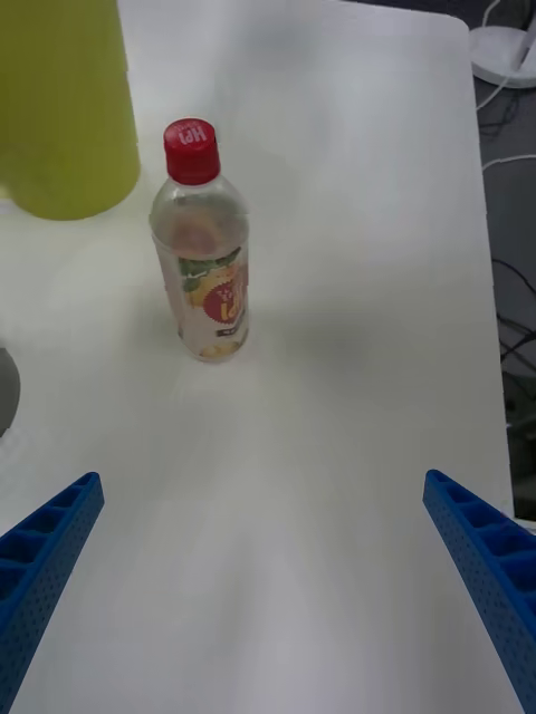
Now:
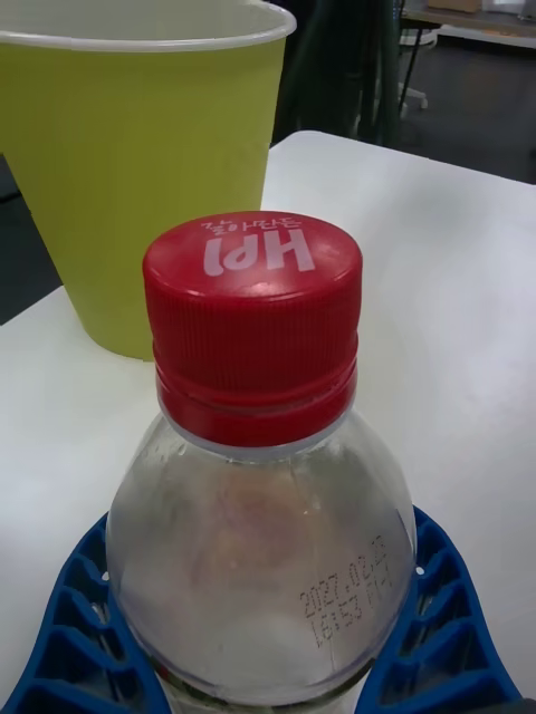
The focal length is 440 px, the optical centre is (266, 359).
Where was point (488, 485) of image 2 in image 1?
[325, 240]
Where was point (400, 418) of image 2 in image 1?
[266, 214]
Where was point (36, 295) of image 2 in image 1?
out of view
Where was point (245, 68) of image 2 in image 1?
out of view
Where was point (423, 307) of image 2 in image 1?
[272, 133]
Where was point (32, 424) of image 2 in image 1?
[16, 280]
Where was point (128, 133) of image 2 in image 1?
[22, 36]
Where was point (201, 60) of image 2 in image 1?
out of view
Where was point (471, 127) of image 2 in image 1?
out of view
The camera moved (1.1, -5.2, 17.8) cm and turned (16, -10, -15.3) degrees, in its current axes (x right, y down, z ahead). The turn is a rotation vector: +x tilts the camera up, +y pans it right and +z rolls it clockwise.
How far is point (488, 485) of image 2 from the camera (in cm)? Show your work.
Same point in image 1: (325, 240)
Lens distortion: small
With the camera's turn undone = (325, 240) rotated by (-16, 10, 15.3) degrees = (416, 392)
Disparity in y = 392 − 485 = -93 px
Pixels from centre = 392 − 359 = 33 px
Depth = (focal length × move down − pixels from centre × move ahead) ÷ disparity = (440 × (-5.2) − 33 × 17.8) ÷ (-93) = (-2288 − 587.4) ÷ (-93) = -2875.4 ÷ (-93) = 30.9 cm
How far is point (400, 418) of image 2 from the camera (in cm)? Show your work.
Same point in image 1: (266, 214)
Lens distortion: small
With the camera's turn undone = (266, 214) rotated by (-16, 10, 15.3) degrees = (363, 354)
Disparity in y = 354 − 418 = -64 px
Pixels from centre = 354 − 359 = -5 px
Depth = (focal length × move down − pixels from centre × move ahead) ÷ disparity = (440 × (-5.2) − (-5) × 17.8) ÷ (-64) = (-2288 − (-89)) ÷ (-64) = -2199 ÷ (-64) = 34.4 cm
